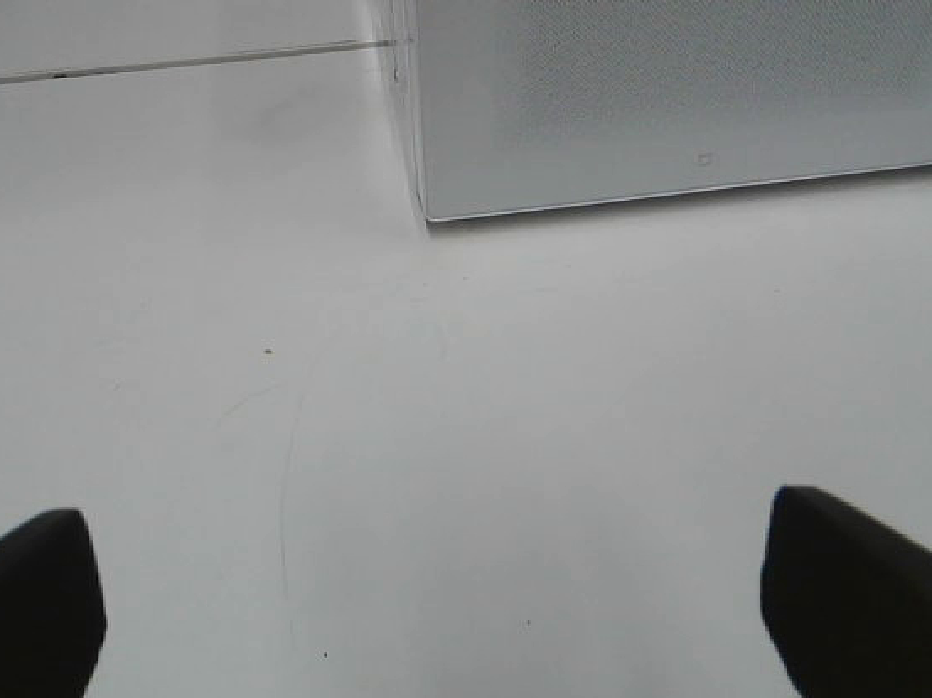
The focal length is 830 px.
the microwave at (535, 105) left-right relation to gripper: Right
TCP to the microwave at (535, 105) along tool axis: 0.368m
